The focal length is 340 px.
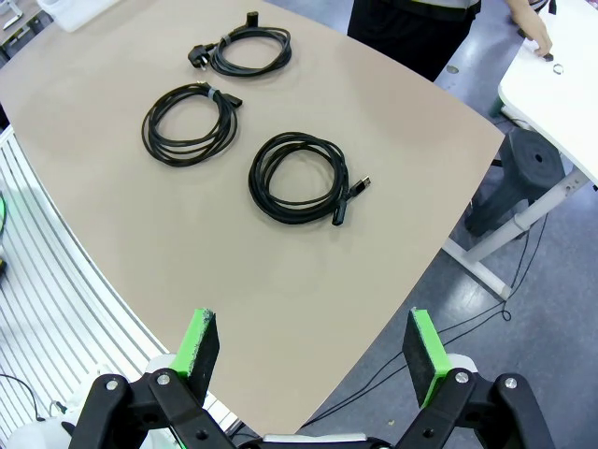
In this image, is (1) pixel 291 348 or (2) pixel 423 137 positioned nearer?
(1) pixel 291 348

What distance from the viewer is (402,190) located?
1.496 ft

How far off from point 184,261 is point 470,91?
1906 mm

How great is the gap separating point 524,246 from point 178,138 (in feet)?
5.032

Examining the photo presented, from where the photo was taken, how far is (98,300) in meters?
0.545

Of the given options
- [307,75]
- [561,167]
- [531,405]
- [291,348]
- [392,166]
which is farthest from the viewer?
[561,167]

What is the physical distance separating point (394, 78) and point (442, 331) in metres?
1.055

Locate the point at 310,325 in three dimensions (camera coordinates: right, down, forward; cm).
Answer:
(1.2, 11.1, 39.4)

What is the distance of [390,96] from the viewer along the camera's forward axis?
20.36 inches

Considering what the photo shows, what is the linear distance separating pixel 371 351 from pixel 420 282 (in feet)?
1.148

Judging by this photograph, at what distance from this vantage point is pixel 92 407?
72mm

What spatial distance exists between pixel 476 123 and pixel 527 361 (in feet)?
4.000

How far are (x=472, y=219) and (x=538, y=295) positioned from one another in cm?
49.6

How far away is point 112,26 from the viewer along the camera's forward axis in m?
0.629

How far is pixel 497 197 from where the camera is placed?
1169 millimetres

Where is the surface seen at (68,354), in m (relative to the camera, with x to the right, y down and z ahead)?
(-0.445, 0.234, 0.504)

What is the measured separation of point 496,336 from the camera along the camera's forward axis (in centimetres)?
121.4

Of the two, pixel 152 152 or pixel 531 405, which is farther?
pixel 152 152

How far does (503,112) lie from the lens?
157.9cm

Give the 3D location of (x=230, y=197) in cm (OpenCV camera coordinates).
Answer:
(-9.7, -4.8, 45.4)

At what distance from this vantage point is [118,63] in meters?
0.571

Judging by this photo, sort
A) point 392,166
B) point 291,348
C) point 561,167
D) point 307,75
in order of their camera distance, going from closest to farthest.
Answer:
point 291,348, point 392,166, point 307,75, point 561,167
